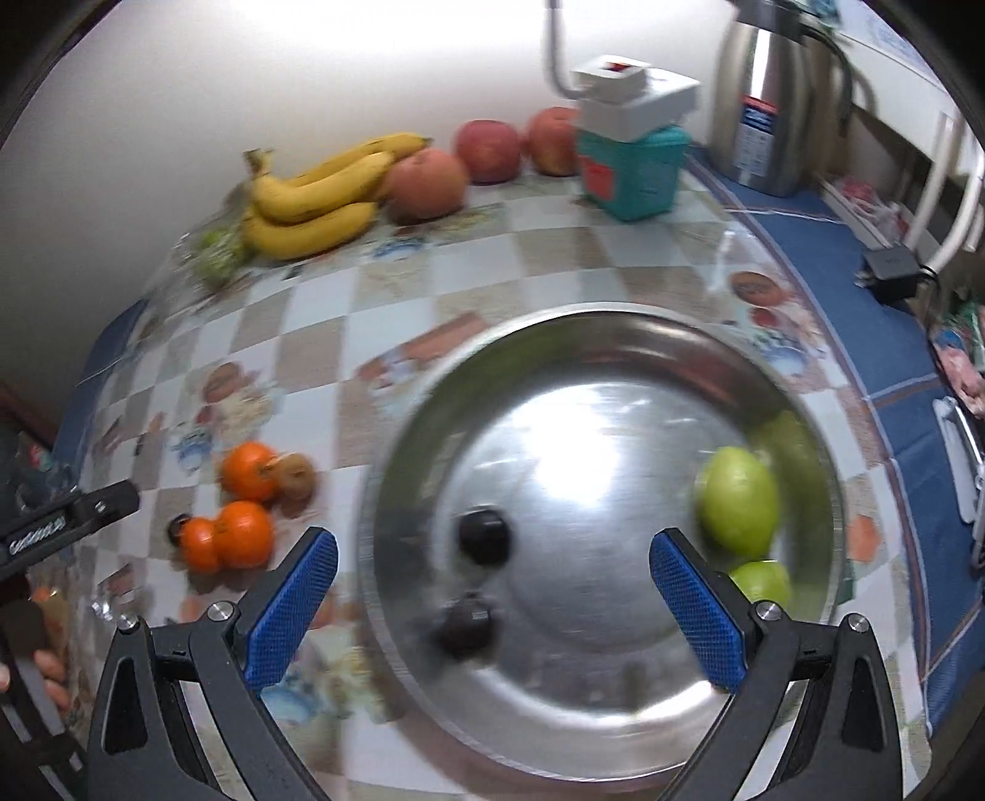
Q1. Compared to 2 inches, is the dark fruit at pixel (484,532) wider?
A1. no

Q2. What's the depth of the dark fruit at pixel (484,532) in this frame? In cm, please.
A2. 15.9 centimeters

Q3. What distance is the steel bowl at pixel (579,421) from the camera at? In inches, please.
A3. 7.8 inches

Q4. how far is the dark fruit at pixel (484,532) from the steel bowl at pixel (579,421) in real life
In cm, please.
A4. 8.0 centimeters

